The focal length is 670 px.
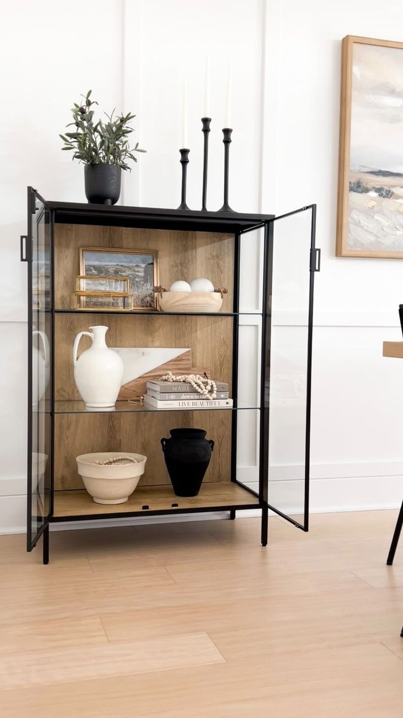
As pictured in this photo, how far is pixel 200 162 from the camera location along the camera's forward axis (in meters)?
2.92

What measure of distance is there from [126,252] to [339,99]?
1.26 metres

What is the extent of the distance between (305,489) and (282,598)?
1.57 feet

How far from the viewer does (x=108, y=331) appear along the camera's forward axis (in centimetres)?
284

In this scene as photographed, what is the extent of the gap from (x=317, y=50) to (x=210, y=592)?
240 cm

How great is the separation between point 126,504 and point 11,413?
0.63 meters

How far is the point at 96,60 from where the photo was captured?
278 cm

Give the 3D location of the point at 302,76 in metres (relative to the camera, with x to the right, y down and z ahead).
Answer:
(0.46, -1.29, 3.06)

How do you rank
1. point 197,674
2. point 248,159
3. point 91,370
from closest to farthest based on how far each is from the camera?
point 197,674 → point 91,370 → point 248,159

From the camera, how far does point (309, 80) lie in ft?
10.1

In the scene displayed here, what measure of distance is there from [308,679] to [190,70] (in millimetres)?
2405

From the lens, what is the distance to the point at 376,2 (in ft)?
10.2

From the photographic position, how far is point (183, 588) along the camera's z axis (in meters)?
2.23

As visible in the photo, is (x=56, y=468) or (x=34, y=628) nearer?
(x=34, y=628)

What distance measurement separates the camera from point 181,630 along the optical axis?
6.29 feet

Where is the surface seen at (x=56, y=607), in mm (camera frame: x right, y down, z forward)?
(-448, 770, 2068)

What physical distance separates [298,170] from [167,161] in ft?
2.06

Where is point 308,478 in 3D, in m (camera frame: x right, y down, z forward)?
(0.40, 0.44, 2.48)

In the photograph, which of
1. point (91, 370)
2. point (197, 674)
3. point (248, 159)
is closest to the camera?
point (197, 674)

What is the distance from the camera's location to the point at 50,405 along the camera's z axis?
242 centimetres

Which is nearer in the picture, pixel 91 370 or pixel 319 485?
pixel 91 370

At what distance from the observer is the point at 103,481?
257cm
